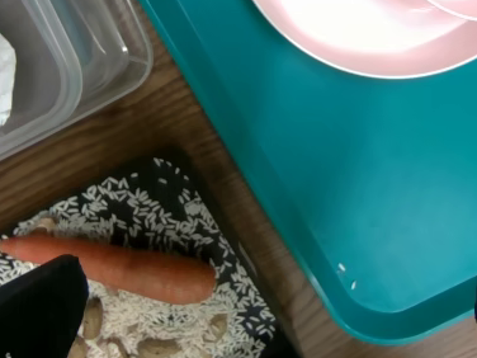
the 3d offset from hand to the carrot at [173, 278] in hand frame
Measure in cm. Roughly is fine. 7 left; 11 down; 11 forward
